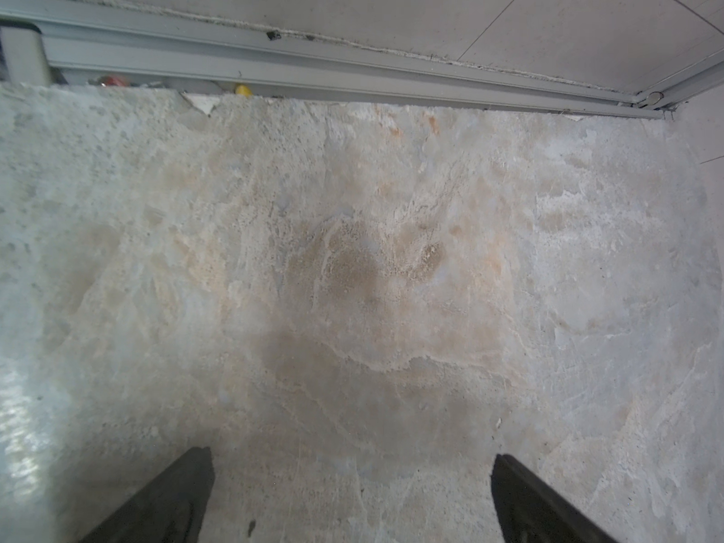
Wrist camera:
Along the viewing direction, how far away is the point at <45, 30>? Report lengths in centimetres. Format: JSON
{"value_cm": 11.6}
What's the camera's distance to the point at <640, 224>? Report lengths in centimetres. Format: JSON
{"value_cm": 28.4}
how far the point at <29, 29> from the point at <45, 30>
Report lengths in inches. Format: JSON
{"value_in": 0.2}
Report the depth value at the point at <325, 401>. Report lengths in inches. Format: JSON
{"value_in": 4.7}
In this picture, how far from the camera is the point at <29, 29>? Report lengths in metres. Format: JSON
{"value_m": 0.114}
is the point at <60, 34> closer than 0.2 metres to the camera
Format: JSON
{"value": true}
